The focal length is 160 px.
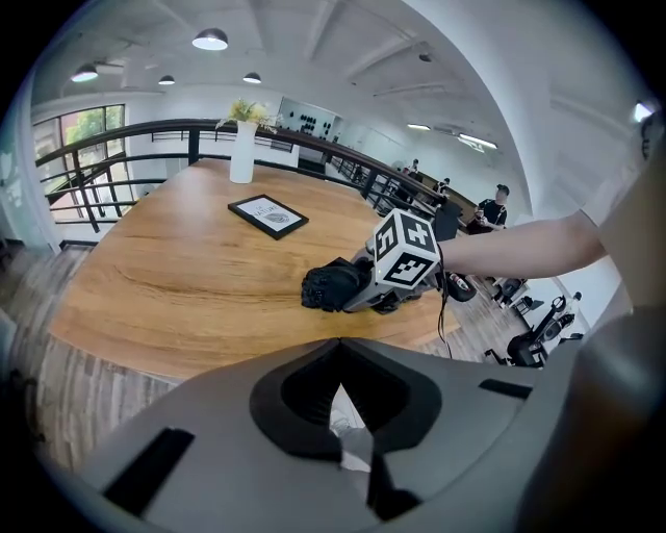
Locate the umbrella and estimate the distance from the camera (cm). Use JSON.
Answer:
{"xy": [327, 287], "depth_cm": 27.1}

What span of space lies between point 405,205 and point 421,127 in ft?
17.778

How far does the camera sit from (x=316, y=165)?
5.516m

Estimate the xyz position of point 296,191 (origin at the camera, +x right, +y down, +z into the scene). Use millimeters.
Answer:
(-160, -315, 650)

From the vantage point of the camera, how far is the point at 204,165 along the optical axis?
580mm

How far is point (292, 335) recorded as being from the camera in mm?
232

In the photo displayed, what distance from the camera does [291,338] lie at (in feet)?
0.748

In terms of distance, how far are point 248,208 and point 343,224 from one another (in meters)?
0.328

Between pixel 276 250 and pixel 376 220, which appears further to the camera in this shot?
pixel 376 220

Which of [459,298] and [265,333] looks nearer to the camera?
[265,333]

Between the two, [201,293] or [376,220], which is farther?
[376,220]

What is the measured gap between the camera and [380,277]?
0.200m

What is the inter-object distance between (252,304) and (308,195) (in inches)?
22.02

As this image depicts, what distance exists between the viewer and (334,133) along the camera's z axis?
4.969m

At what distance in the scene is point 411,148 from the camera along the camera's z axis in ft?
15.121

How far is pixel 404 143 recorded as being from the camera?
460.9 centimetres

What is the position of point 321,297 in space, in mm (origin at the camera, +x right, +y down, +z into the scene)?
(-20, 62, 273)

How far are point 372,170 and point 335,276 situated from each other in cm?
112.6
